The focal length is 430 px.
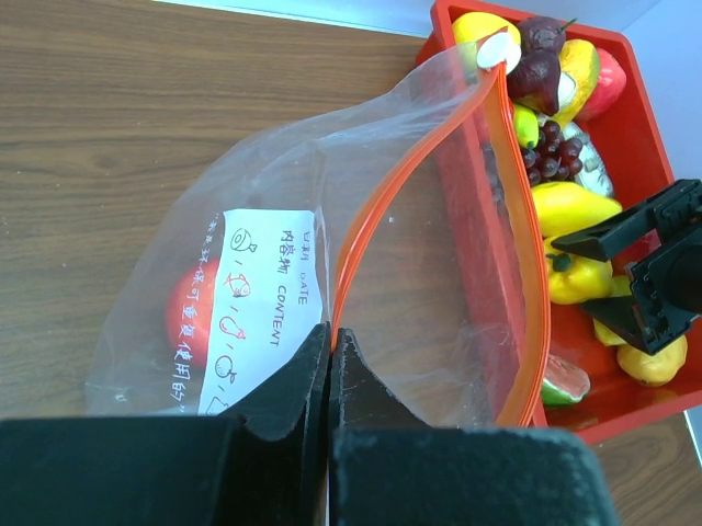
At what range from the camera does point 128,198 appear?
1.093 ft

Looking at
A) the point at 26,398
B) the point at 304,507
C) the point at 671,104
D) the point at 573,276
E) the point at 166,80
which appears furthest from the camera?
the point at 671,104

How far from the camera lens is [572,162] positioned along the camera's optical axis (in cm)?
45.6

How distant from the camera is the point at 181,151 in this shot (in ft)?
1.175

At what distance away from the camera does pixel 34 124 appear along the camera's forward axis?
0.320 m

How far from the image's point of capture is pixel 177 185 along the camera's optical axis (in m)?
0.350

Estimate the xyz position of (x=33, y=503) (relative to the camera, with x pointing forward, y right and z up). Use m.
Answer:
(0.029, -0.022, -0.016)

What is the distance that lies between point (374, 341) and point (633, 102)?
44.0 cm

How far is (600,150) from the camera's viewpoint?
1.817 ft

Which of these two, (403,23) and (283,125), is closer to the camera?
(283,125)

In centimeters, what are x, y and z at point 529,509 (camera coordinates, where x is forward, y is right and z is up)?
(3.0, 1.2, -1.7)

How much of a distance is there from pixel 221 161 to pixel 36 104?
0.139 metres

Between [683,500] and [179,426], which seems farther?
[683,500]

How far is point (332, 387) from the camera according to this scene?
0.094 metres

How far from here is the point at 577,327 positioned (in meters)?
0.477

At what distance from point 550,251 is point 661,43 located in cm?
37.5

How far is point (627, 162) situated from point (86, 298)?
1.955 feet

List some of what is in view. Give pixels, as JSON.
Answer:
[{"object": "bag", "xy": [329, 164]}]
